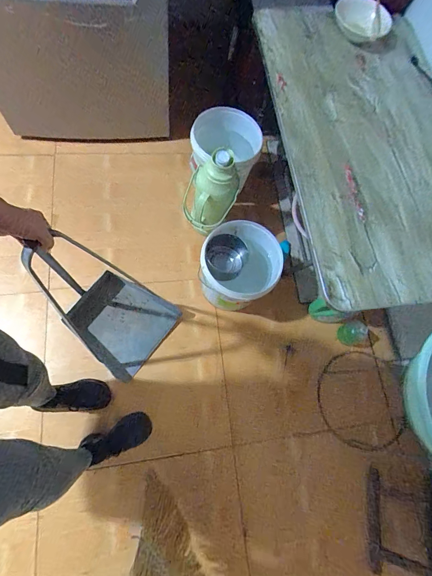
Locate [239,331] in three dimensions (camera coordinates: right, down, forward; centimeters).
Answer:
(9.0, 16.7, 118.0)

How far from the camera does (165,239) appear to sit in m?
1.30

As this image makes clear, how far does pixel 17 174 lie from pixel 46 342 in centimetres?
80.4

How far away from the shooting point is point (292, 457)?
3.526 ft

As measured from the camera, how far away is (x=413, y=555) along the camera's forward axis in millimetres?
963

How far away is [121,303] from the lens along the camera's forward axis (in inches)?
44.94

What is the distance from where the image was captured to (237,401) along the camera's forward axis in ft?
3.63

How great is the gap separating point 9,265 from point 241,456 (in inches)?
43.39

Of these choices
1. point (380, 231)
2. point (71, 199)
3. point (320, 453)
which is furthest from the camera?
point (71, 199)

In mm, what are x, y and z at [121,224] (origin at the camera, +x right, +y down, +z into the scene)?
(-411, -278, 1334)

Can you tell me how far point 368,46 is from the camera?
1041mm

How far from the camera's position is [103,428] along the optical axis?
1.00 meters

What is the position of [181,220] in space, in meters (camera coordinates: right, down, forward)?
(-0.146, -0.291, 1.313)

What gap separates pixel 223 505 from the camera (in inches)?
39.05

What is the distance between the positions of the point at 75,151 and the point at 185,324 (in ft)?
3.01

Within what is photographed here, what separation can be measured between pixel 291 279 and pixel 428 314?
0.51m

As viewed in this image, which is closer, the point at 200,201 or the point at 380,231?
the point at 380,231

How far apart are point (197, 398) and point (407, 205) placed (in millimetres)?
880

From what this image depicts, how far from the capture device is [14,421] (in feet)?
3.12

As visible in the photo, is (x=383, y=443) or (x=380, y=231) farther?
(x=383, y=443)

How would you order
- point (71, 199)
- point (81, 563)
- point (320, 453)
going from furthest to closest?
point (71, 199)
point (320, 453)
point (81, 563)

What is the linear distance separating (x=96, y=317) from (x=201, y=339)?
1.284 feet

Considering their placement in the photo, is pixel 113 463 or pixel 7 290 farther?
pixel 7 290
